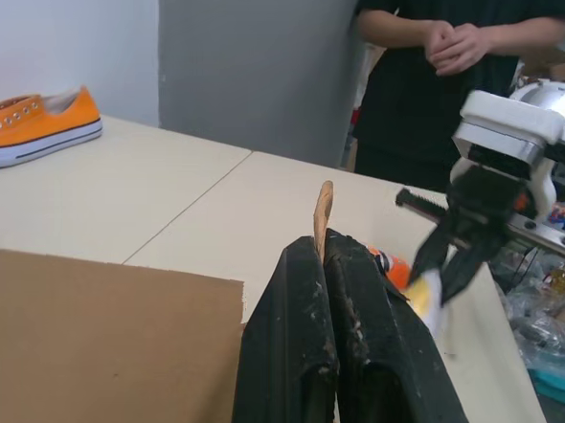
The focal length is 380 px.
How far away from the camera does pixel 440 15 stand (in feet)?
2.716

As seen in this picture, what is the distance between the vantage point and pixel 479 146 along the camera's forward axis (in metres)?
0.188

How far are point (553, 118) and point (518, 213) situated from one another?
7.2 cm

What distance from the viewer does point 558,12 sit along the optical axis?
2.609 ft

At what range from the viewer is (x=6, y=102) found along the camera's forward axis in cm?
51.4

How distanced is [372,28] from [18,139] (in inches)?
29.63

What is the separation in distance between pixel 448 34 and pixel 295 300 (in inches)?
34.15

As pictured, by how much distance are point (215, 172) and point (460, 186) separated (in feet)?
1.321

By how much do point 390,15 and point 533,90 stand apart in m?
0.710

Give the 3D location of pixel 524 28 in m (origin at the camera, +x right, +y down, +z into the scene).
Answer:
(0.522, -0.397, 0.798)

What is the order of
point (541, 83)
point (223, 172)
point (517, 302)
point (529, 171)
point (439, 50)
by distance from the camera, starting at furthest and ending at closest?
point (517, 302)
point (439, 50)
point (223, 172)
point (541, 83)
point (529, 171)

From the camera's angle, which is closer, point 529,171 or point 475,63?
point 529,171

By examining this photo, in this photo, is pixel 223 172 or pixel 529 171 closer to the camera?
pixel 529 171

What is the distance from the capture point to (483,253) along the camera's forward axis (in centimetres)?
22.3

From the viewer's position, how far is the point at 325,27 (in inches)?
35.65

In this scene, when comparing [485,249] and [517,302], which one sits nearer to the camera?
[485,249]

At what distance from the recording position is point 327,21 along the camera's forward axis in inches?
35.50

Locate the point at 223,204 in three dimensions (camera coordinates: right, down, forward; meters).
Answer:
(-0.076, -0.009, 0.494)

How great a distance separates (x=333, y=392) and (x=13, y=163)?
1.895 feet

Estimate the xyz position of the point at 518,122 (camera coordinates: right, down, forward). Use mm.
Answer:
(111, -42, 174)

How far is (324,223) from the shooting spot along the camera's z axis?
0.093 m

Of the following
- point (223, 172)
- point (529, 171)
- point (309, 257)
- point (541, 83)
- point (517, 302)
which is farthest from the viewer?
point (517, 302)

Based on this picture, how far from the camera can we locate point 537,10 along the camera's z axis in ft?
2.646
